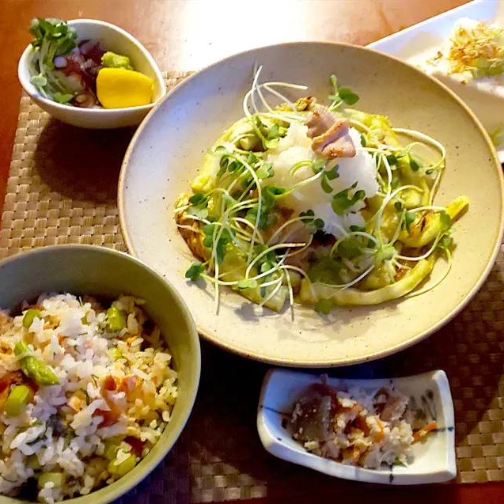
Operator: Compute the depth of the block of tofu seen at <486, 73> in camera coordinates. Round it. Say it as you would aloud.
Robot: Fifty-six centimetres
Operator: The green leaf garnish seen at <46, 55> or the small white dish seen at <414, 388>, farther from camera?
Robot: The green leaf garnish
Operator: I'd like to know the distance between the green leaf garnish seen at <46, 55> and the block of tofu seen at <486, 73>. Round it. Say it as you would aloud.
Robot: Thirty centimetres
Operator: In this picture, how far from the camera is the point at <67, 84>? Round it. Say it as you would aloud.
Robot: Fifty-four centimetres
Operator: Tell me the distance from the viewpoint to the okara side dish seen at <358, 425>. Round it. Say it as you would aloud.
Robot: Forty-two centimetres
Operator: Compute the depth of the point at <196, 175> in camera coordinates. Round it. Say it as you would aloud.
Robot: Fifty-two centimetres
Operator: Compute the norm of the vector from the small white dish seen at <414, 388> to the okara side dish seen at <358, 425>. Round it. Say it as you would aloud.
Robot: Four centimetres
